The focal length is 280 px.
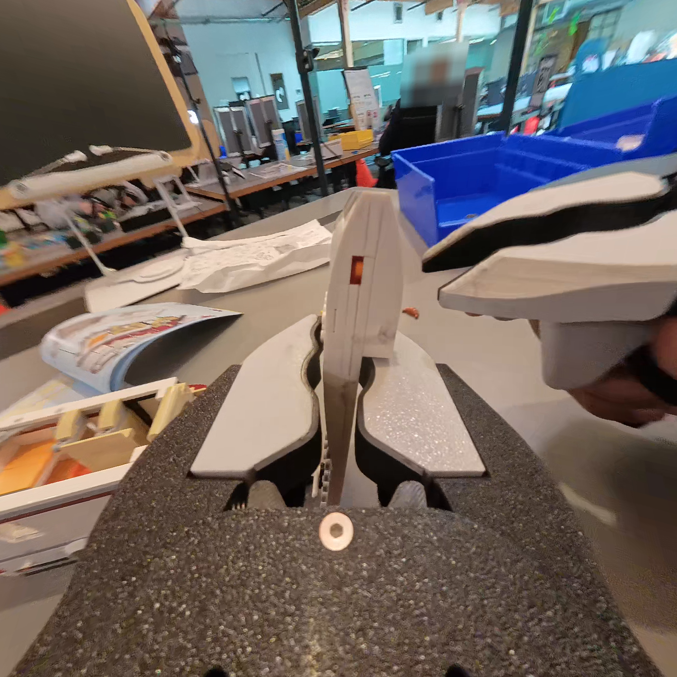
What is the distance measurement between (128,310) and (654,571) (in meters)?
0.461

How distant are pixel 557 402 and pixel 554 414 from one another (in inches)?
0.48

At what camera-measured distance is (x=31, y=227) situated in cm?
289.3

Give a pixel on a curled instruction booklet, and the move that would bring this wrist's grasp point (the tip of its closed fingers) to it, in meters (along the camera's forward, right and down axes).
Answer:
(139, 336), offset (0.118, -0.184, 0.008)

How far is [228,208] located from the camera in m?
1.621

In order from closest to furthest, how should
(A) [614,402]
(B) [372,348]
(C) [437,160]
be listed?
(B) [372,348], (A) [614,402], (C) [437,160]

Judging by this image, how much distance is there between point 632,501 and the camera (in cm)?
15.1

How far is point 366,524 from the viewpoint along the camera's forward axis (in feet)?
0.166

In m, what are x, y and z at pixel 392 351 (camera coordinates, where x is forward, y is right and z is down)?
(0.096, 0.018, 0.004)

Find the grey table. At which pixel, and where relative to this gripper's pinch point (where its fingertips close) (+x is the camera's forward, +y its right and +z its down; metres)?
(476, 366), offset (0.093, 0.116, 0.033)

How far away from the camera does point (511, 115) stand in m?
1.199

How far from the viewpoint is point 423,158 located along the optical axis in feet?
1.814

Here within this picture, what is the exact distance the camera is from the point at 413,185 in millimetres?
432

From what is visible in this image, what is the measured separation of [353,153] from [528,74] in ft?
12.474

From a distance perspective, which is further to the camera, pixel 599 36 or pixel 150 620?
pixel 599 36

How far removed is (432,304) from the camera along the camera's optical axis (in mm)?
313

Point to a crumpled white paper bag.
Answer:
(256,256)

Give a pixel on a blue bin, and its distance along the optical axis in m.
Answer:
(469, 190), 0.583 m

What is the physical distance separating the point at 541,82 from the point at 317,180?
186.9 cm

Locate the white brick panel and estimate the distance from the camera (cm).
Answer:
[361,289], 8.2 cm

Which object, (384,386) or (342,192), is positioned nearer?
(384,386)

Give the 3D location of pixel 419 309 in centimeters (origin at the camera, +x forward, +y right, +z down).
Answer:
(31.1, 8.8, -3.1)
